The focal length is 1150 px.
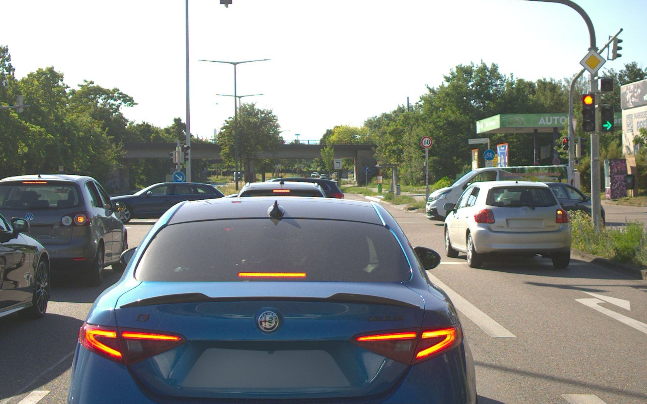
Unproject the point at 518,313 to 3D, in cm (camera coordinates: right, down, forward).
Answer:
(233, 135, 1362)

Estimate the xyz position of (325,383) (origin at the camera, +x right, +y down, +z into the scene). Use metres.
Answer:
(0.02, 0.73, 4.59)

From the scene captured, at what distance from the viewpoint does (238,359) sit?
461 centimetres

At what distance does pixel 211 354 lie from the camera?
4.60 meters

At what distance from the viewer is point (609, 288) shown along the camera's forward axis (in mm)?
16817

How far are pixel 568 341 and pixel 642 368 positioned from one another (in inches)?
65.5

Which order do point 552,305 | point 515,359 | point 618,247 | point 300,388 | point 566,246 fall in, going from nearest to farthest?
1. point 300,388
2. point 515,359
3. point 552,305
4. point 566,246
5. point 618,247

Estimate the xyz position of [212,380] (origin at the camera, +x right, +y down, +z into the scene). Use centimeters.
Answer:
(-43, 72, 458)

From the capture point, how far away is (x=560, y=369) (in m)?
9.42

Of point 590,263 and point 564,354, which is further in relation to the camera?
point 590,263

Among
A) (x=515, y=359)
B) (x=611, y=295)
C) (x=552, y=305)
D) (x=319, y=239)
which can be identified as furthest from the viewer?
(x=611, y=295)

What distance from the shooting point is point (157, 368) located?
4608 mm

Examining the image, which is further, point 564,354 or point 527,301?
point 527,301

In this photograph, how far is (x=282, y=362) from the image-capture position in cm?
458

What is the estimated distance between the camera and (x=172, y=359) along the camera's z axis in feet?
15.5

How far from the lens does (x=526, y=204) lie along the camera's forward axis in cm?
1968

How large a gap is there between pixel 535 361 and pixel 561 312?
3917mm

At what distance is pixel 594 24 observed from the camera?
24.2 metres

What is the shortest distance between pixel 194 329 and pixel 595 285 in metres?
13.6

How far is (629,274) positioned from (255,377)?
15.6 meters

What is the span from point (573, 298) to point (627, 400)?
721 cm

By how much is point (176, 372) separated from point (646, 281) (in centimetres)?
1448

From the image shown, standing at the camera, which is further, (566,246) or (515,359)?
(566,246)
